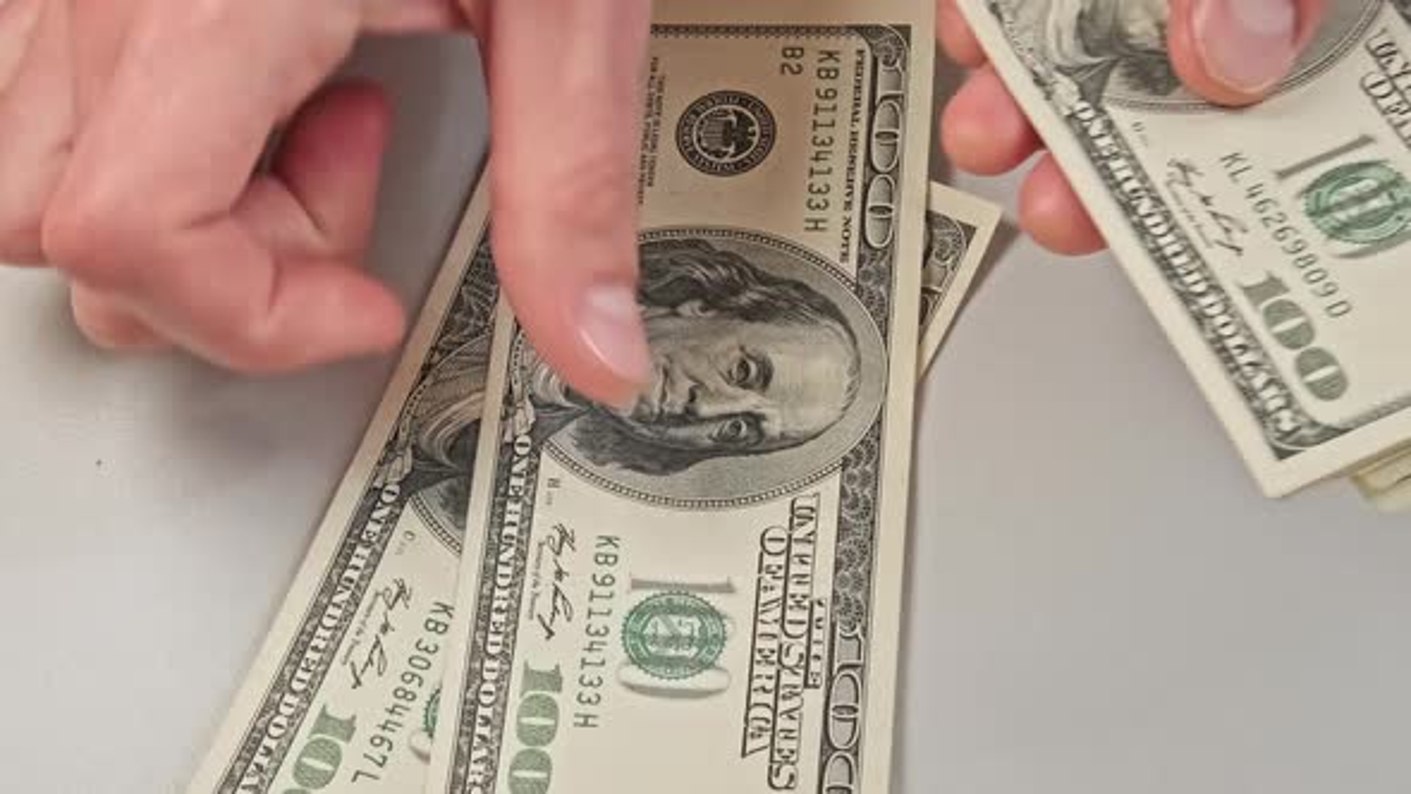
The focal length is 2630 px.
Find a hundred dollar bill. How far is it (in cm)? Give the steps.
Location: (950, 261)
Edge pixels: (924, 371), (967, 194)
Size in pixels = √((967 − 924)² + (371 − 194)²) = 182 px
Real size ≈ 2.9 cm
Distance = focal length × real size ÷ size in pixels = 2630 × 2.9 ÷ 182 = 41.9 cm
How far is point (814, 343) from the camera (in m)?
0.416
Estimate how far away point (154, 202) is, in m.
0.338
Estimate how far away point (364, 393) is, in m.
0.419
